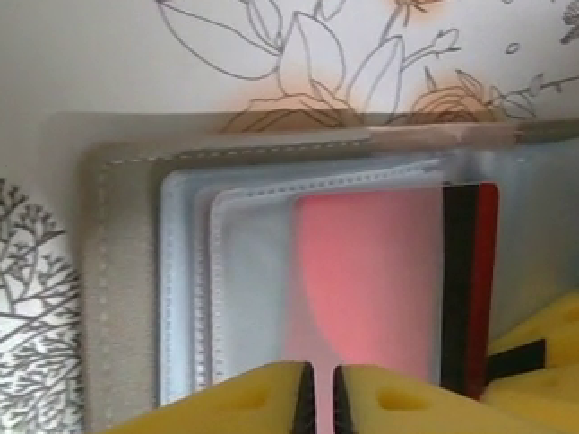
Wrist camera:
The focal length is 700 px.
Input: what depth is pixel [400, 29] at
Report lengths in cm.
Output: Depth: 14.5 centimetres.
Input: Pick the nearer of pixel [468, 296] and pixel [233, 122].
Output: The nearer one is pixel [233, 122].
Input: distance camera pixel [449, 11]
Report lengths in cm.
Output: Its depth is about 15.0 centimetres.
Input: Pixel [337, 155] — depth, in cm?
Output: Around 14.0 centimetres.
Input: Depth estimate for pixel [104, 390], please. Report lengths in cm.
Output: Close to 13.2 centimetres.
Input: Between pixel [233, 122] and pixel [400, 29], how far is it, in cm?
Output: It comes to 4.3 centimetres.
